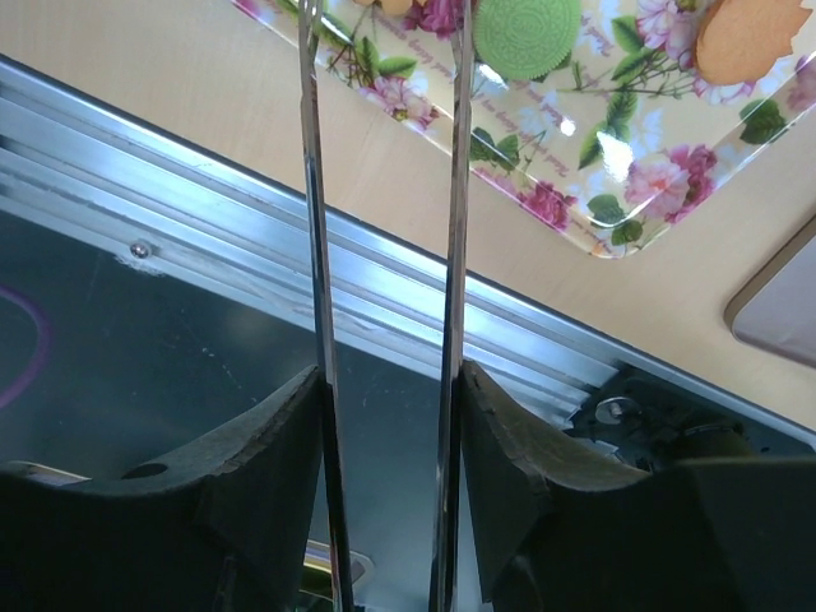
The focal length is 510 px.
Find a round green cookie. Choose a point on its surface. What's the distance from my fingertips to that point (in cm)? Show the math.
Where the fingertips would meet: at (392, 375), depth ≈ 14.9 cm
Round green cookie: at (527, 36), depth ≈ 20.9 cm
Ahead = object depth − fingertip depth = 20.9 − 14.9 = 6.0 cm
Right of the fingertips ≈ 5.4 cm
Down from the fingertips ≈ -13.4 cm
Straight-line distance = √(ahead² + right² + down²) = √(6.0² + 5.4² + (-13.4)²) = 15.6 cm
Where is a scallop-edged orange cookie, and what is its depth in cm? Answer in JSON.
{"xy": [746, 32], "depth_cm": 19.8}
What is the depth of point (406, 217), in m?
0.281
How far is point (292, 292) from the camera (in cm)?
31.8
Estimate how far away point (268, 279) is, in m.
0.313
